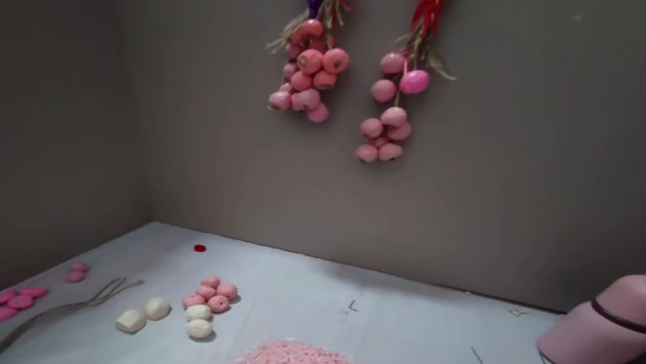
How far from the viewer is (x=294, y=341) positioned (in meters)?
0.345

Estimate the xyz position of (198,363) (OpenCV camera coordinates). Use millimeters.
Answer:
(-132, 257, 289)

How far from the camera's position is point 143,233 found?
1.921 feet

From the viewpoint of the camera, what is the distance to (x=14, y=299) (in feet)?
1.090

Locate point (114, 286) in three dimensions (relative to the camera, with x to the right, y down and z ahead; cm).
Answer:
(-29.5, 18.9, 40.3)

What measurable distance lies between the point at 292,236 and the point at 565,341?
0.429m

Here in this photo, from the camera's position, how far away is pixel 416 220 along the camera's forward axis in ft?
1.714

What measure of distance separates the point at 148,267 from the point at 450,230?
1.547ft

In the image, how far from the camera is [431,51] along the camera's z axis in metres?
0.424

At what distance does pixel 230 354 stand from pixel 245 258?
249mm

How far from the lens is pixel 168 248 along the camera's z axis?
536 millimetres

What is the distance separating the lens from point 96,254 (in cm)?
48.1

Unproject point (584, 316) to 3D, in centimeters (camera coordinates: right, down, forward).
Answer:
(31.1, 21.2, 39.1)

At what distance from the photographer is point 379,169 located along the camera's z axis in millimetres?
520

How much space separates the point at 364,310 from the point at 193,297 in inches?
9.62

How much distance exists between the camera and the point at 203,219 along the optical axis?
0.649 metres
